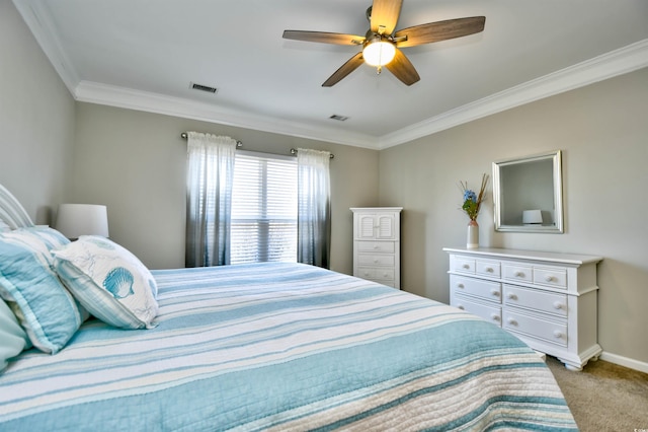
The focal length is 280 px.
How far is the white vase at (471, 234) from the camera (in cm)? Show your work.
Opposite edges: (472, 220), (472, 249)
Actual span ≈ 32.5 cm
Span in pixels = 249 - 220 = 29 px
Distance from the camera = focal length · actual span / span in pixels = 280 · 32.5 / 29 = 313.8 cm
